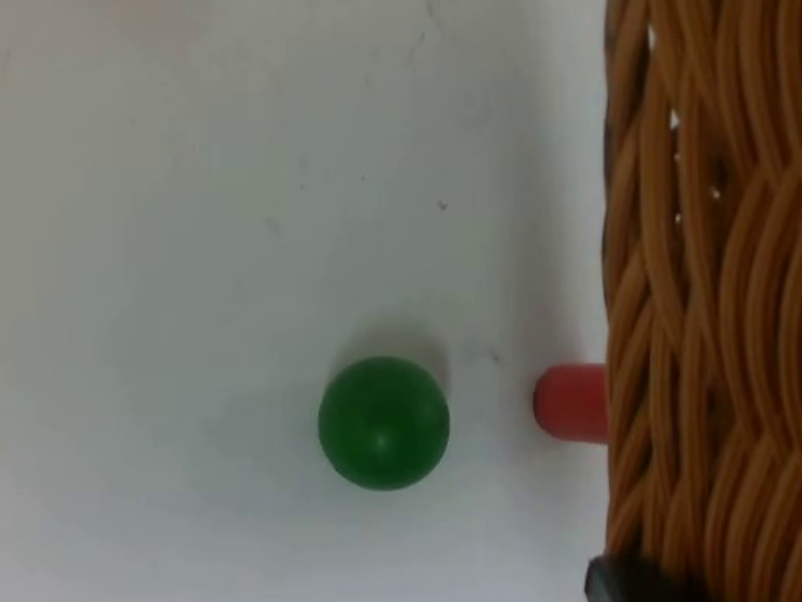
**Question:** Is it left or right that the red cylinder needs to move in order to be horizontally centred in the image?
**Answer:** left

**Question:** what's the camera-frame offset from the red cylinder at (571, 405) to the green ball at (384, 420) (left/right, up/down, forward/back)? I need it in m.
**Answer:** left by 0.068 metres, then down by 0.003 metres, then back by 0.037 metres

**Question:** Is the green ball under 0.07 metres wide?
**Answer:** yes

